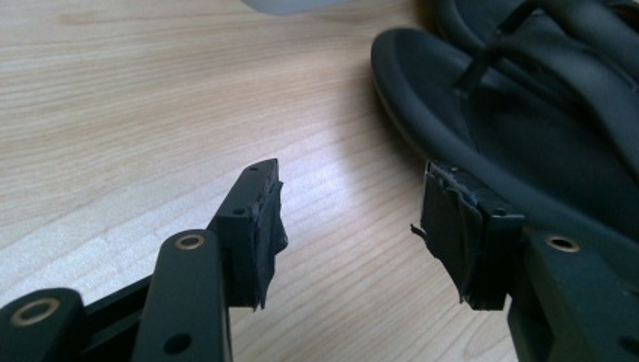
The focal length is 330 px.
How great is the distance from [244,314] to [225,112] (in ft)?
0.307

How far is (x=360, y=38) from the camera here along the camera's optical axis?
21.2cm

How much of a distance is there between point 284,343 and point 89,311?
0.083 meters

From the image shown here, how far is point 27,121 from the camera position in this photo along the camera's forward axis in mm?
132

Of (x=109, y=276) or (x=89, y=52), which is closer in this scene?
(x=109, y=276)

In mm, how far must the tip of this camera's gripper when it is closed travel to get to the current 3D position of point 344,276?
53

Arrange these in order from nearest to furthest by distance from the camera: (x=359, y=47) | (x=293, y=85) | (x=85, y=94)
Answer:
(x=85, y=94), (x=293, y=85), (x=359, y=47)

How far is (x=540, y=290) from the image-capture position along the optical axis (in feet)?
0.203

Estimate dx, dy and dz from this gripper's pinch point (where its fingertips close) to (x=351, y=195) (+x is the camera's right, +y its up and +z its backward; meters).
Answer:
(0.006, -0.005, -0.052)

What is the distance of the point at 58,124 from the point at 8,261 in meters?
0.056

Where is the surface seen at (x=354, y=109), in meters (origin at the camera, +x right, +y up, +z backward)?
(0.020, 0.041, -0.186)

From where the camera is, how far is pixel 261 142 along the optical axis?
0.524ft

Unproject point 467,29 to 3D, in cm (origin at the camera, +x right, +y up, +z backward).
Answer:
(10.1, 10.3, -22.1)

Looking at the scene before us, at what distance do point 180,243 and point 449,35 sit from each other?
22.7 centimetres

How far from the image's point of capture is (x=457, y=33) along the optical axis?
0.222m

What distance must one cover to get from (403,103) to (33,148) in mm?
158

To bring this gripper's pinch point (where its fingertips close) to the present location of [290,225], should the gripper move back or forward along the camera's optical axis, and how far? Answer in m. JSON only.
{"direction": "forward", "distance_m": 0.036}

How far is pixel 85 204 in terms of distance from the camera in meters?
0.126

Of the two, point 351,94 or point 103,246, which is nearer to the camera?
point 103,246

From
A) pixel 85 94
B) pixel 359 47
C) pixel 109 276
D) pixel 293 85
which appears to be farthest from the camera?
pixel 359 47

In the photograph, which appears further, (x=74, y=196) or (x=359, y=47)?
(x=359, y=47)

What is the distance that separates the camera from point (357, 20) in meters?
0.218

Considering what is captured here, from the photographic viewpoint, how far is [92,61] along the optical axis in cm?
15.0

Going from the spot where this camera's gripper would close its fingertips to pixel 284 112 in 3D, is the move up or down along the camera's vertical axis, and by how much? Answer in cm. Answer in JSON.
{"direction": "up", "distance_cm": 3.8}

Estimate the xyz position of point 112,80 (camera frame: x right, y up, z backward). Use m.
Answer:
(-0.095, 0.046, -0.149)

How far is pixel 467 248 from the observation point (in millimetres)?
78
